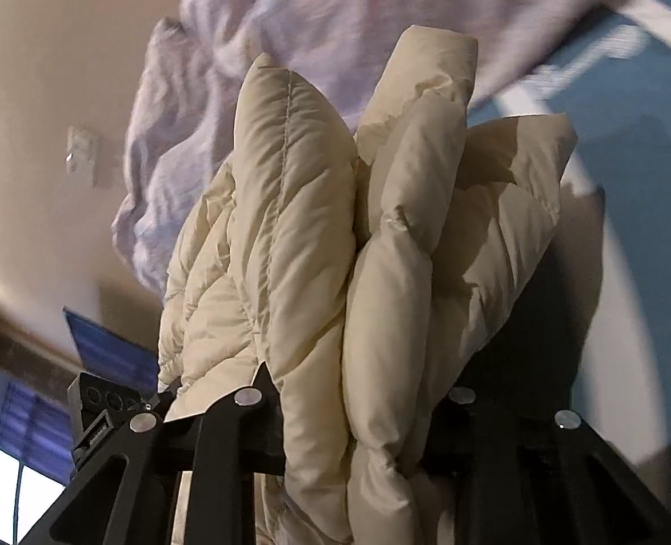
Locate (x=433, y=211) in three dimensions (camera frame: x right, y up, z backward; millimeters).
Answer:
(25, 15, -86)

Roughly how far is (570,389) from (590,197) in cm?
9.6

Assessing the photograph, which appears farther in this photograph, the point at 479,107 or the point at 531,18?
the point at 479,107

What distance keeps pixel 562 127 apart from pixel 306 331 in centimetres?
11.7

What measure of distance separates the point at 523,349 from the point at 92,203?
95.2 centimetres

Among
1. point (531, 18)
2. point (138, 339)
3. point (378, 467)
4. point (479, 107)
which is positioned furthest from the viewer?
point (138, 339)

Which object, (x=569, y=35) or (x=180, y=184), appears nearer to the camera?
(x=569, y=35)

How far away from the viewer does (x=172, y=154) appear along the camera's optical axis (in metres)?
0.463

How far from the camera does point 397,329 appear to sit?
0.249ft

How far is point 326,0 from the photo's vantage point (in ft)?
0.740

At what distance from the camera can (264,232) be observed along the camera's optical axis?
0.091 meters

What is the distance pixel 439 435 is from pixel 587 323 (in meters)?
0.098

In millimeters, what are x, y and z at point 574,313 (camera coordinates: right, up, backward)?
(107, -21, -131)

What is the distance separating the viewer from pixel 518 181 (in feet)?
0.327

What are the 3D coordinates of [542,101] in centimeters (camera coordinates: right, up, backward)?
(14.2, 11.6, -19.1)

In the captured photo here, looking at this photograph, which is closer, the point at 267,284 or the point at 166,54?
the point at 267,284

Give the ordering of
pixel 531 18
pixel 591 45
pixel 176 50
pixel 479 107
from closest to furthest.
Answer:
1. pixel 591 45
2. pixel 531 18
3. pixel 479 107
4. pixel 176 50

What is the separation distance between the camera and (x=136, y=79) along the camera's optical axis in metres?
0.446

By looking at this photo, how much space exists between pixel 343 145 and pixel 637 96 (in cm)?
17.5

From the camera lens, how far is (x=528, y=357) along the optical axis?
0.476 feet

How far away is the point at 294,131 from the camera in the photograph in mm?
94

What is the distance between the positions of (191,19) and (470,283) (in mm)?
435

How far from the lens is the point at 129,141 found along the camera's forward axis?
18.43 inches
